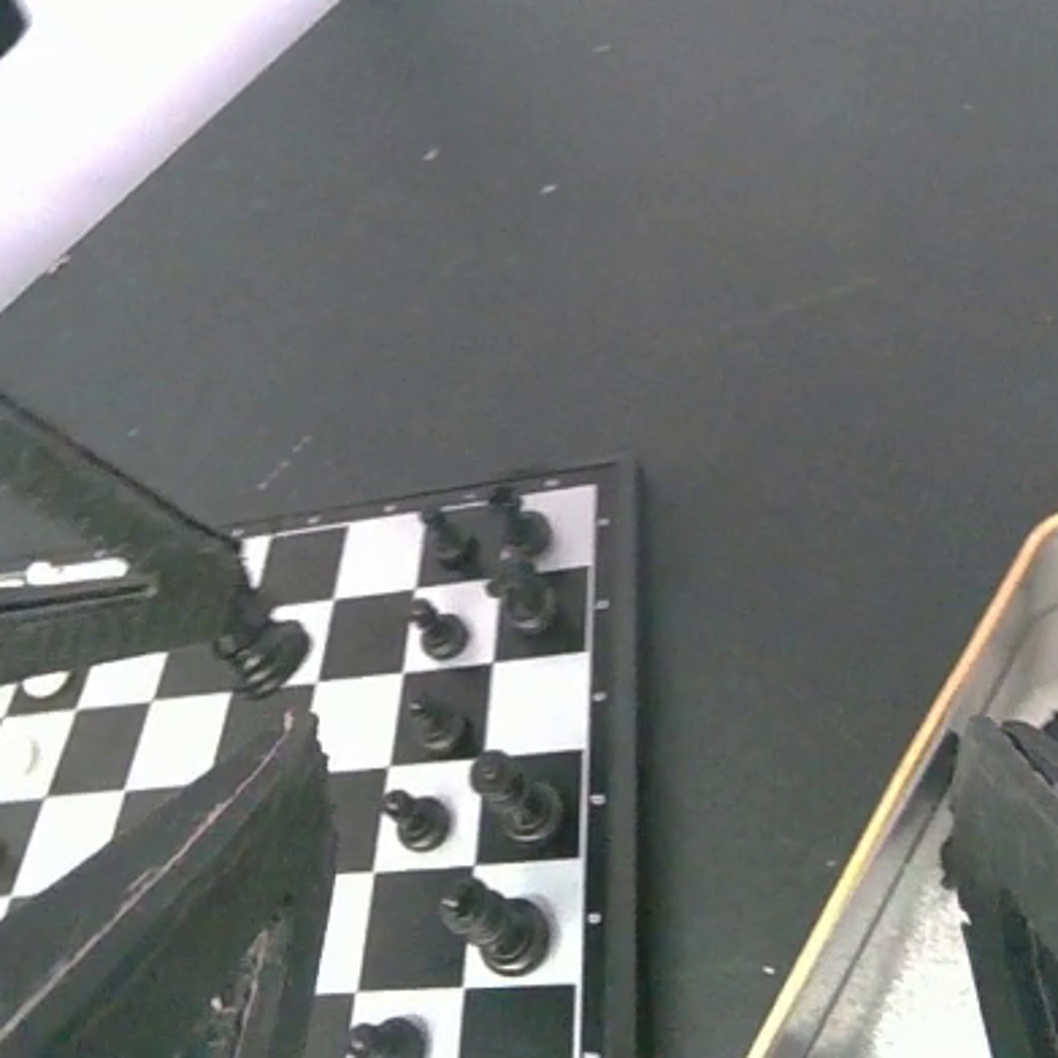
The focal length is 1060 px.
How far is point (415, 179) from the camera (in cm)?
55.2
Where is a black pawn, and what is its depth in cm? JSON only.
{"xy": [504, 926], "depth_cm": 26.5}
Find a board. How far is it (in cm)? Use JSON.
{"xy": [144, 723], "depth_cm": 36.2}
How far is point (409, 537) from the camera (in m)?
0.382
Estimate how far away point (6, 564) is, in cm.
43.4
